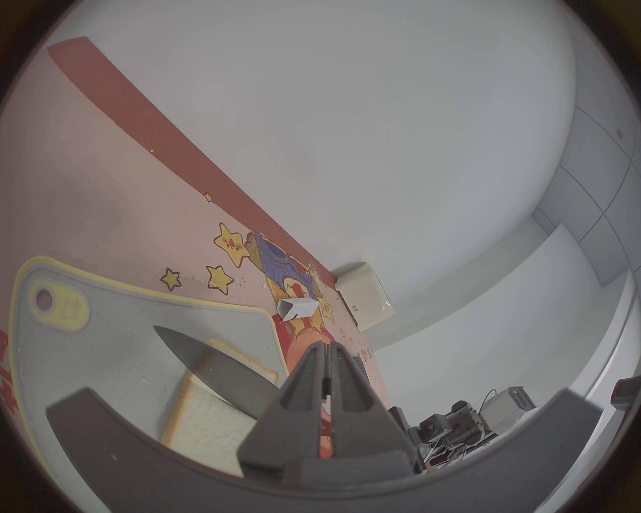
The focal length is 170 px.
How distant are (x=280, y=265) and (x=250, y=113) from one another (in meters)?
0.289

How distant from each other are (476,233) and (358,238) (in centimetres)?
99.2

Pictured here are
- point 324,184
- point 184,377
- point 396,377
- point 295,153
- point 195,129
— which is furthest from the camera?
point 396,377

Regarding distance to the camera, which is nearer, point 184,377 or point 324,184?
point 184,377

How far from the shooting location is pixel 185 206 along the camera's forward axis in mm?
178

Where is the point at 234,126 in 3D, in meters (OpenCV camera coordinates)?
(-0.152, -0.229, 0.242)

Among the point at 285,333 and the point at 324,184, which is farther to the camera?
the point at 324,184

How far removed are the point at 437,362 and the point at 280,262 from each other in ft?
4.696

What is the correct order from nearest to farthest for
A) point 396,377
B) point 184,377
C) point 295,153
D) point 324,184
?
point 184,377
point 295,153
point 324,184
point 396,377

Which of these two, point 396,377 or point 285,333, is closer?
point 285,333

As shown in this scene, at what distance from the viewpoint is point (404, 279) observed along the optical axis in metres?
1.071

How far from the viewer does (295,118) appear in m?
0.264

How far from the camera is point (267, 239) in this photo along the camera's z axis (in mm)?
352

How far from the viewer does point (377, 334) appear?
4.610ft

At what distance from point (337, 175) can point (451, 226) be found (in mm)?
721

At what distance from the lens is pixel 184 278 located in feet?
0.460

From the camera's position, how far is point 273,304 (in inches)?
10.17

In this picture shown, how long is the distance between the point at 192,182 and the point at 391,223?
58.0cm

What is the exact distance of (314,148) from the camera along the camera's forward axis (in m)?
0.321

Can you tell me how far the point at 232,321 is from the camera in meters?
0.170

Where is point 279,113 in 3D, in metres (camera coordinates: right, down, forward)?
(-0.074, -0.254, 0.248)

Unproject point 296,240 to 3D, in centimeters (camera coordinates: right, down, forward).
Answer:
(-7.3, -5.0, 52.0)

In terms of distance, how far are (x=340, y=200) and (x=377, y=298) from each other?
15.78 inches
